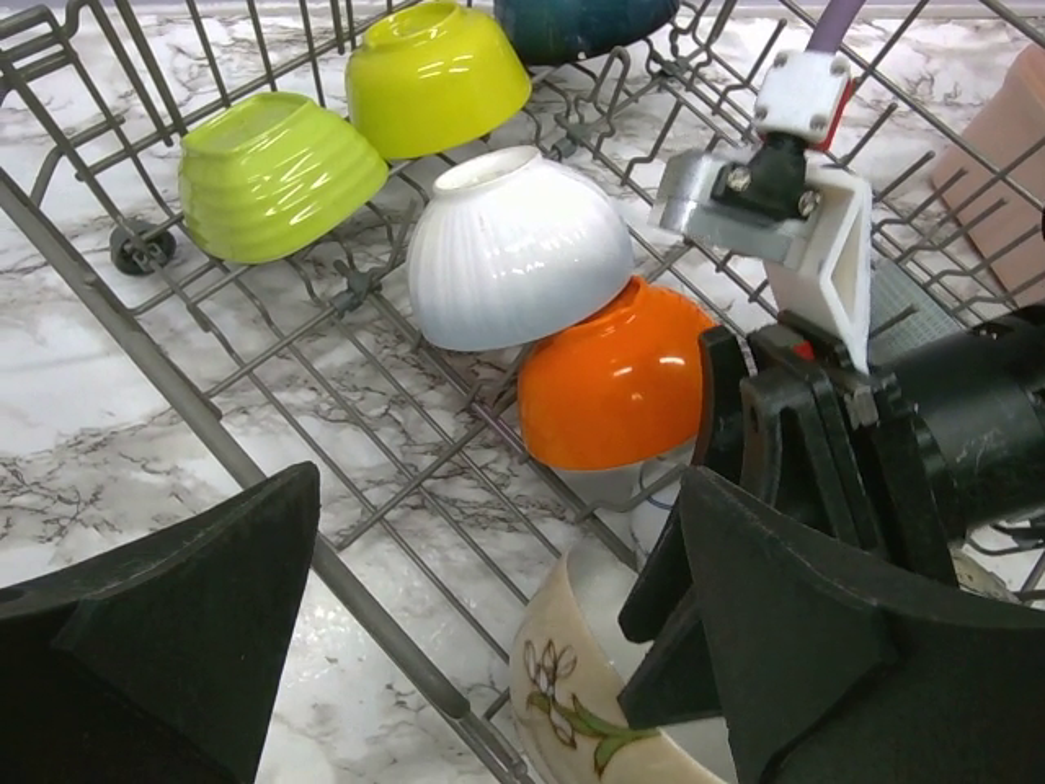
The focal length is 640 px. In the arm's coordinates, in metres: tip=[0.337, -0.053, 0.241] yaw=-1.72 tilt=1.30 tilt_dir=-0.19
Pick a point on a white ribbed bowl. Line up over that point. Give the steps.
White ribbed bowl: pixel (520, 245)
Spot straight below the gripper: (453, 600)
Offset right in the picture ≈ 0.015 m
Offset up in the picture ≈ 0.133 m
Picture right, in the arm's axes = (cos(yaw), sin(yaw)) = (cos(-1.72), sin(-1.72)) = (-0.149, -0.989)
Picture up, in the arm's axes = (-sin(yaw), cos(yaw)) = (0.989, -0.149)
Move = offset right × picture right + offset up × picture up = 0.015 × (-0.149, -0.989) + 0.133 × (0.989, -0.149) = (0.129, -0.035) m
Target = tip + move = (0.337, -0.053) + (0.129, -0.035) = (0.466, -0.088) m
Distance to move = √(0.129² + (-0.035)²) = 0.134 m
Lined up before the move (within 0.02 m)? 0.134 ≥ 0.02, so no
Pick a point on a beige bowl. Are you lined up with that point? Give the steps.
Beige bowl: pixel (572, 665)
Spot straight below the gripper: (453, 600)
Offset right in the picture ≈ 0.038 m
Offset up in the picture ≈ -0.036 m
Picture right, in the arm's axes = (cos(yaw), sin(yaw)) = (cos(-1.72), sin(-1.72)) = (-0.149, -0.989)
Picture up, in the arm's axes = (-sin(yaw), cos(yaw)) = (0.989, -0.149)
Move = offset right × picture right + offset up × picture up = 0.038 × (-0.149, -0.989) + (-0.036) × (0.989, -0.149) = (-0.041, -0.032) m
Target = tip + move = (0.337, -0.053) + (-0.041, -0.032) = (0.296, -0.085) m
Distance to move = √((-0.041)² + (-0.032)²) = 0.052 m
Lined up (within 0.02 m)? 0.052 ≥ 0.02, so no
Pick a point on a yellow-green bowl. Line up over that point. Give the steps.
Yellow-green bowl: pixel (278, 170)
Spot straight below the gripper: (453, 600)
Offset right in the picture ≈ -0.098 m
Offset up in the picture ≈ 0.182 m
Picture right, in the arm's axes = (cos(yaw), sin(yaw)) = (cos(-1.72), sin(-1.72)) = (-0.149, -0.989)
Picture up, in the arm's axes = (-sin(yaw), cos(yaw)) = (0.989, -0.149)
Move = offset right × picture right + offset up × picture up = -0.098 × (-0.149, -0.989) + 0.182 × (0.989, -0.149) = (0.195, 0.070) m
Target = tip + move = (0.337, -0.053) + (0.195, 0.070) = (0.532, 0.017) m
Distance to move = √(0.195² + 0.070²) = 0.207 m
Lined up before the move (within 0.02 m)? 0.207 ≥ 0.02, so no
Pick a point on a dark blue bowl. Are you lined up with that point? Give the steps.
Dark blue bowl: pixel (549, 31)
Spot straight below the gripper: (453, 600)
Offset right in the picture ≈ 0.037 m
Offset up in the picture ≈ 0.320 m
Picture right, in the arm's axes = (cos(yaw), sin(yaw)) = (cos(-1.72), sin(-1.72)) = (-0.149, -0.989)
Picture up, in the arm's axes = (-sin(yaw), cos(yaw)) = (0.989, -0.149)
Move = offset right × picture right + offset up × picture up = 0.037 × (-0.149, -0.989) + 0.320 × (0.989, -0.149) = (0.311, -0.084) m
Target = tip + move = (0.337, -0.053) + (0.311, -0.084) = (0.648, -0.137) m
Distance to move = √(0.311² + (-0.084)²) = 0.322 m
Lined up (within 0.02 m)? 0.322 ≥ 0.02, so no
